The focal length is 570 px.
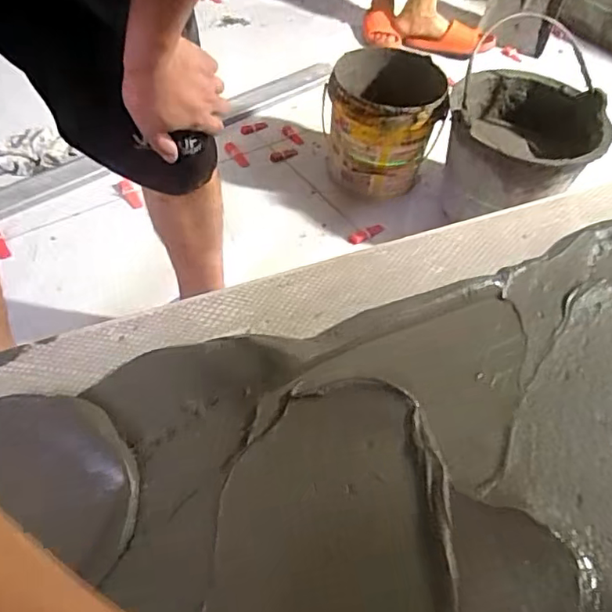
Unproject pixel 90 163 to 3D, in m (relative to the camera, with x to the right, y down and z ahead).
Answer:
(-0.477, -0.314, 1.264)

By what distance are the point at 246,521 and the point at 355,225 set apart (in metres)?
0.838

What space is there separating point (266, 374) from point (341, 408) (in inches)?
3.10

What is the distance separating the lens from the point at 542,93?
1.192 m

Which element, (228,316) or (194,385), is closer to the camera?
(194,385)

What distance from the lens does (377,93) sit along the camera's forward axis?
123.2cm

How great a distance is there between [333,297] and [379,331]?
7.1 cm

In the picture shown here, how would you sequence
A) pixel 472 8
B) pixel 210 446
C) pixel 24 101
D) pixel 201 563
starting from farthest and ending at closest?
pixel 472 8, pixel 24 101, pixel 210 446, pixel 201 563

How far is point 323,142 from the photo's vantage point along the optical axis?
4.481ft

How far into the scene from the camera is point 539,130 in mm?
1167

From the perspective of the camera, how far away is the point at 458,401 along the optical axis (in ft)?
1.831

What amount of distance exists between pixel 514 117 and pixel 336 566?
3.469 feet

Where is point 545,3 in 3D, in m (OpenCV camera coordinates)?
(0.703, -0.889, 1.679)

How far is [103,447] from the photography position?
497mm

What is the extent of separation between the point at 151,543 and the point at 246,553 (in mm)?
78

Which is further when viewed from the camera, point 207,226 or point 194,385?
point 207,226

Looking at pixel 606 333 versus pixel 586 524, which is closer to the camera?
pixel 586 524

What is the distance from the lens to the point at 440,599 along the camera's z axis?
444 millimetres

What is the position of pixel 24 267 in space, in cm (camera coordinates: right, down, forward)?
(-53.5, -7.4, 108.6)

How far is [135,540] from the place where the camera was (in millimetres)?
460

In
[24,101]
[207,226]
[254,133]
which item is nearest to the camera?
[207,226]

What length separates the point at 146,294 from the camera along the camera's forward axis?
1143 millimetres

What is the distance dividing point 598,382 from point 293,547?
35.6 centimetres
